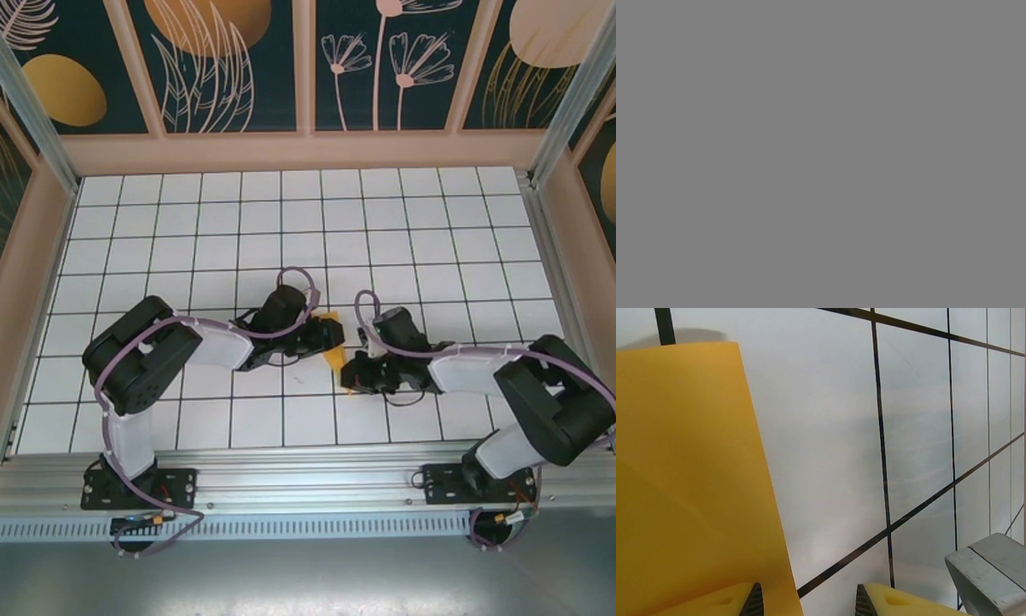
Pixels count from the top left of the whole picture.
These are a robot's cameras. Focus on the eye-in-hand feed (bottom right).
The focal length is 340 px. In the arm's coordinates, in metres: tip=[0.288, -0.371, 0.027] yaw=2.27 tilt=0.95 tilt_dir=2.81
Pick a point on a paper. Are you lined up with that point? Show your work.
Paper: pixel (653, 482)
Spot straight below the gripper: (773, 586)
Error right in the image ≈ -0.036 m
Error up in the image ≈ 0.033 m
Image right, in the arm's axes = (cos(yaw), sin(yaw)) = (cos(2.27), sin(2.27)) = (-0.644, 0.765)
Image up, in the arm's axes = (-sin(yaw), cos(yaw)) = (-0.765, -0.644)
Move = error right · image right + error up · image up = -0.036 · (-0.644, 0.765) + 0.033 · (-0.765, -0.644) = (-0.002, -0.049) m
New position = tip + move = (0.288, -0.371) + (-0.002, -0.049) = (0.286, -0.420) m
Distance to move = √((-0.002)² + (-0.049)²) = 0.049 m
Lined up (within 0.02 m)? 0.049 ≥ 0.02, so no
